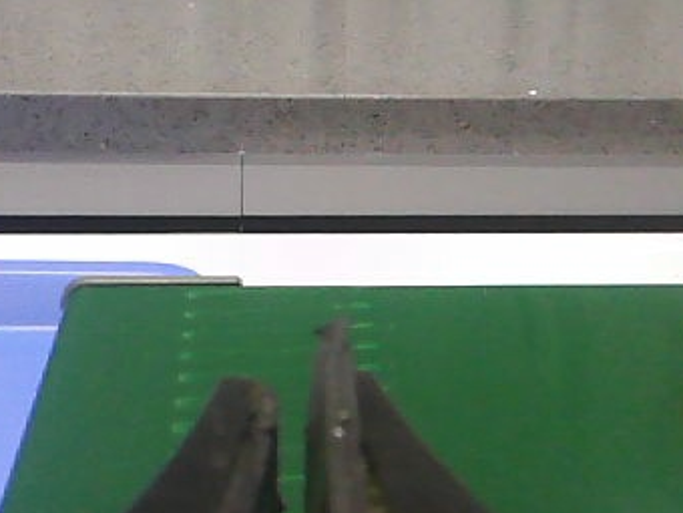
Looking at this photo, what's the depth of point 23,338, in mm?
Approximately 509 mm.
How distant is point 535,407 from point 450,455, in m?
My estimate is 0.045 m.
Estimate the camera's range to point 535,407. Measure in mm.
Point 535,407 sits about 383 mm away.
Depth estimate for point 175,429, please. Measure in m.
0.363 m or so.
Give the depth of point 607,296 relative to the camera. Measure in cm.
That's 45.2 cm.
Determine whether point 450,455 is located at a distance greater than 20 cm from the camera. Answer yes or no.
yes
